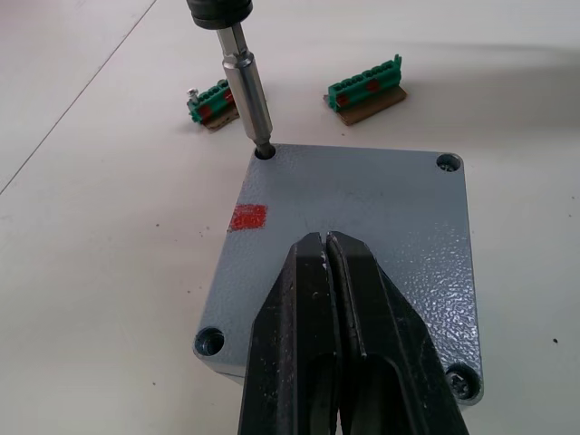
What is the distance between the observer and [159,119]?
0.770ft

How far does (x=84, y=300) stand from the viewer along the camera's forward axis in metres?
0.168

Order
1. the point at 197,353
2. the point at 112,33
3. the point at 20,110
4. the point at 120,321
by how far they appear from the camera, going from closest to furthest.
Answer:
the point at 197,353, the point at 120,321, the point at 20,110, the point at 112,33

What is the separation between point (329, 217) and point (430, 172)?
0.120ft

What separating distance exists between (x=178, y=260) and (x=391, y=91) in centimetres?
16.1

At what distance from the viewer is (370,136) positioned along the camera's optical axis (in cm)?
20.7

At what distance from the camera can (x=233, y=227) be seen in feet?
0.372

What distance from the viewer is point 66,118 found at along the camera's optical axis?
24.5 cm

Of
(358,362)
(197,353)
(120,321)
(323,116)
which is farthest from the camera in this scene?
(323,116)

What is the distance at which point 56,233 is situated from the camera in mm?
192

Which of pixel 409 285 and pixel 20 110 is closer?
pixel 409 285

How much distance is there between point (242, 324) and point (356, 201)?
4.9 cm

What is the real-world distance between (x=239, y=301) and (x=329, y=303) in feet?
0.124

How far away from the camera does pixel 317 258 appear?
8.4 centimetres

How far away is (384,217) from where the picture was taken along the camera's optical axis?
0.349ft

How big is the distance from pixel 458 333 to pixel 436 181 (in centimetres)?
4.7

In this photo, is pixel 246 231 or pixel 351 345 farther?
pixel 246 231

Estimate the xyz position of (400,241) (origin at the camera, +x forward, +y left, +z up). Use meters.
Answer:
(0.102, -0.031, -0.008)

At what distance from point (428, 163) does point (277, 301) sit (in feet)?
0.235

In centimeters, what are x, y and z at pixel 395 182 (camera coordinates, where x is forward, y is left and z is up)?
(11.3, -3.3, 1.0)

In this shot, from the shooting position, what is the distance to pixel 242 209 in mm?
117

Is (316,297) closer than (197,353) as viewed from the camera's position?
Yes

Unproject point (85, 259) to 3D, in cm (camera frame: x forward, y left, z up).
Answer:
(18.0, 10.3, -2.3)
